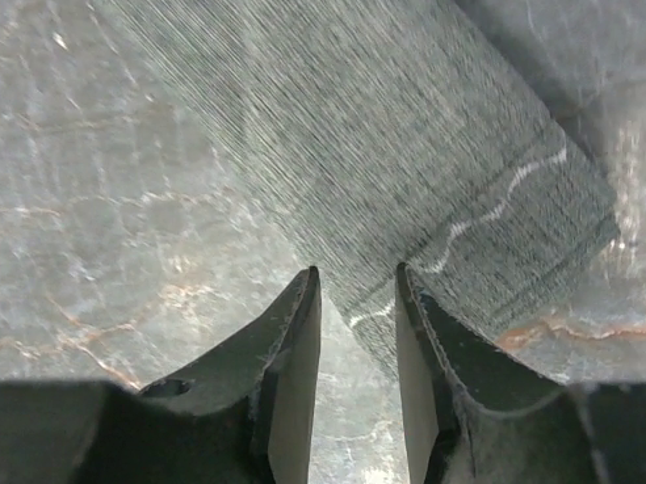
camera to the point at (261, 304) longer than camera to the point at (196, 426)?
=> Yes
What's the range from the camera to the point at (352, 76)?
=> 15.9 centimetres or so.
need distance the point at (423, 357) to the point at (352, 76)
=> Just about 9.6 centimetres.
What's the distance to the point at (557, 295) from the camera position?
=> The depth is 17.6 centimetres.
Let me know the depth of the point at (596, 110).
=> Estimated at 15.6 centimetres.
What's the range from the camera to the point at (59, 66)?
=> It's 22.7 centimetres away.
